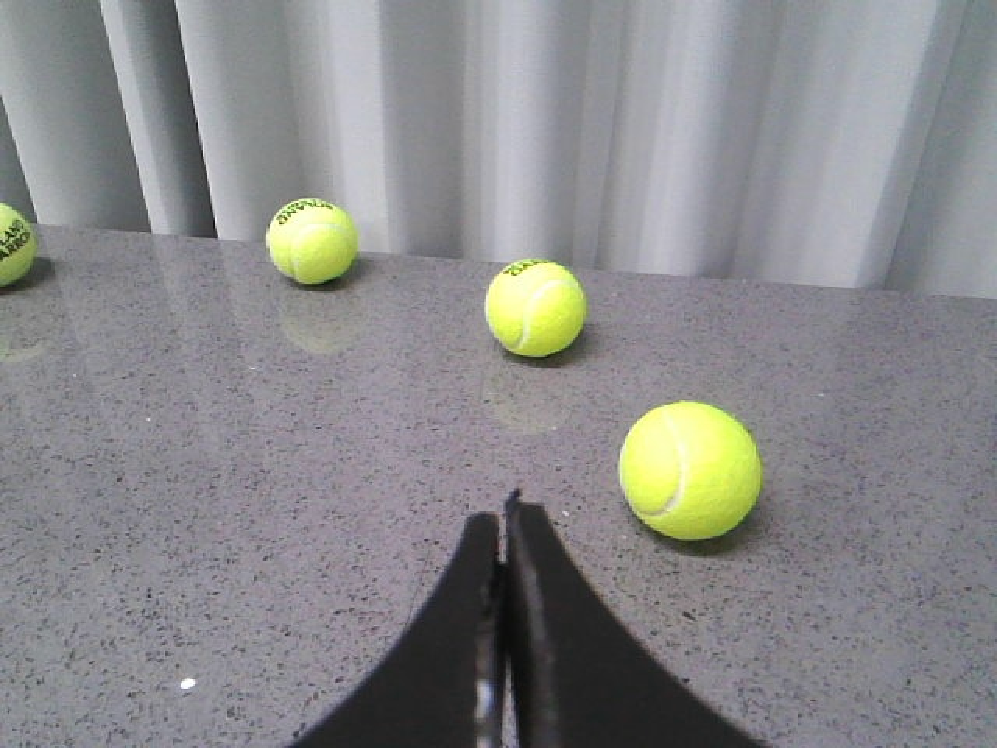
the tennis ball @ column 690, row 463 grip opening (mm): 67
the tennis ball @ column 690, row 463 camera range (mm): 353
